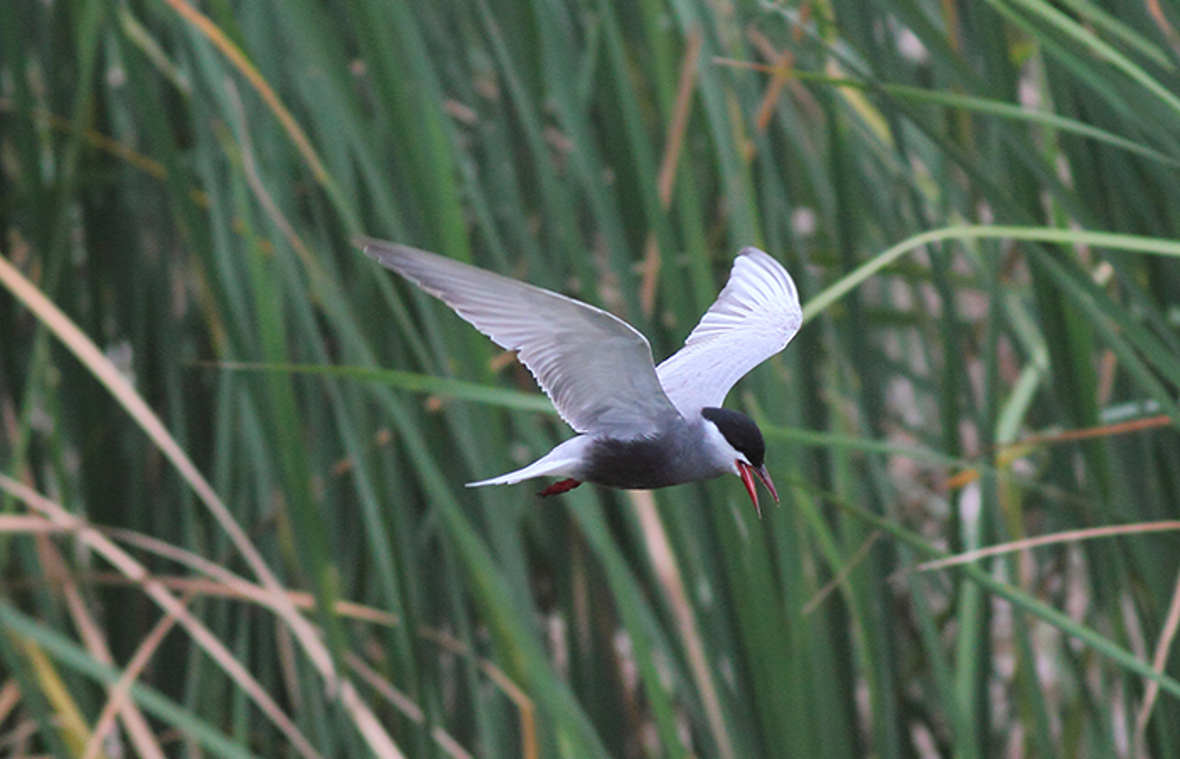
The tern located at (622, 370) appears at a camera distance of 62.7 in.
